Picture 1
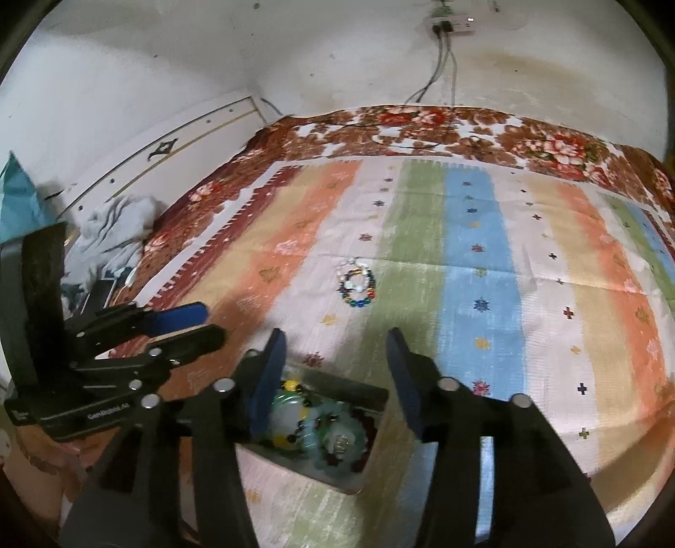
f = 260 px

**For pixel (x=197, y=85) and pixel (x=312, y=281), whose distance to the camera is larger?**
pixel (x=197, y=85)

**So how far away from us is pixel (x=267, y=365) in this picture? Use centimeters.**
9.6 centimetres

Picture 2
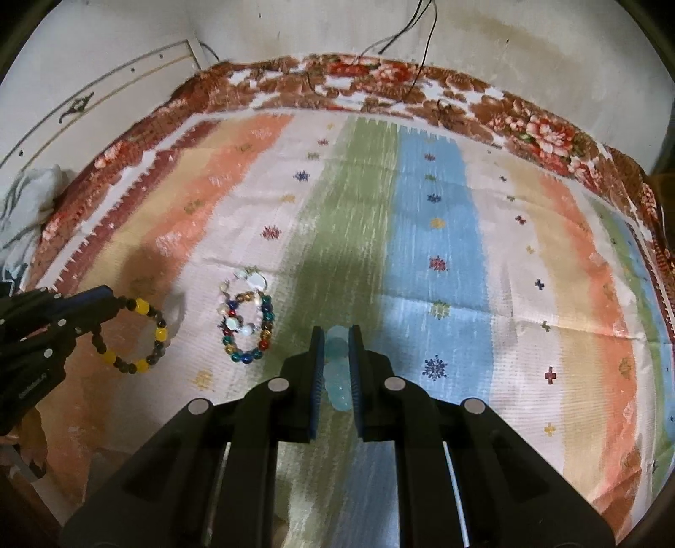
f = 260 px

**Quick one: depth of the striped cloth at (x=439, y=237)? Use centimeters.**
29.3 centimetres

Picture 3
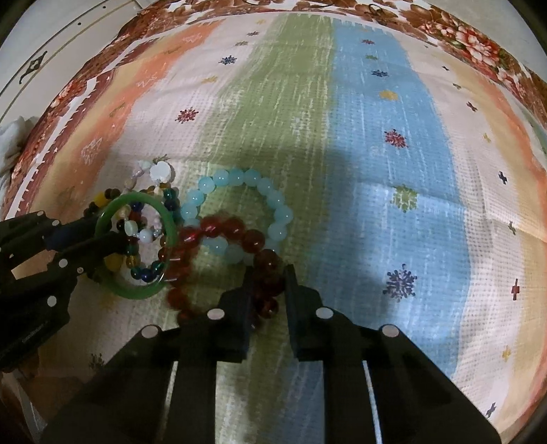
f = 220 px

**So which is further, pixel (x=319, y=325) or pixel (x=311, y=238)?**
pixel (x=311, y=238)

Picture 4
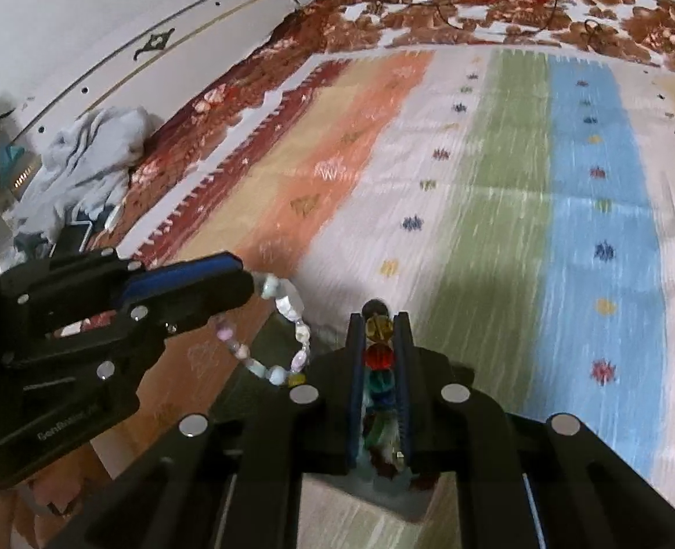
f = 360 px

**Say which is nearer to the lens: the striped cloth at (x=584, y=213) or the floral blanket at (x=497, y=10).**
the striped cloth

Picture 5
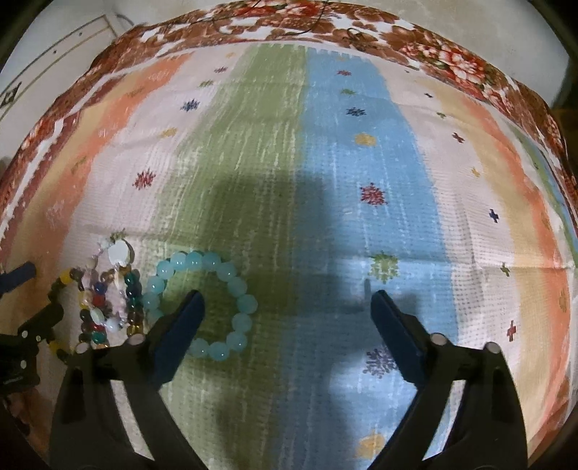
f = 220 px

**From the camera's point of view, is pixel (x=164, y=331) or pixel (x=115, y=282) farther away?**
pixel (x=115, y=282)

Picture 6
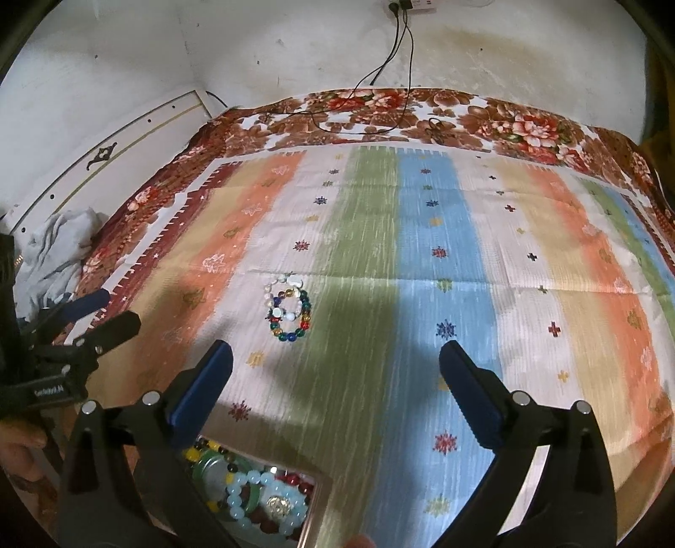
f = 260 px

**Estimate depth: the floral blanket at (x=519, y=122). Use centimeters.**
57.4 centimetres

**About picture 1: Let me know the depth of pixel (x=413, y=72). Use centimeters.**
78.0 centimetres

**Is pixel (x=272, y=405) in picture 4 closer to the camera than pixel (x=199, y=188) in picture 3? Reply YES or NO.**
YES

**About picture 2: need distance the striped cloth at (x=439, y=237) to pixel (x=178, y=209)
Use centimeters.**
35.6 centimetres

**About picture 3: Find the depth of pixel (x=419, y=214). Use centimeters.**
12.4 centimetres

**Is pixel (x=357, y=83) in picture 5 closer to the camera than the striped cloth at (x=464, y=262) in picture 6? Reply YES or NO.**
YES

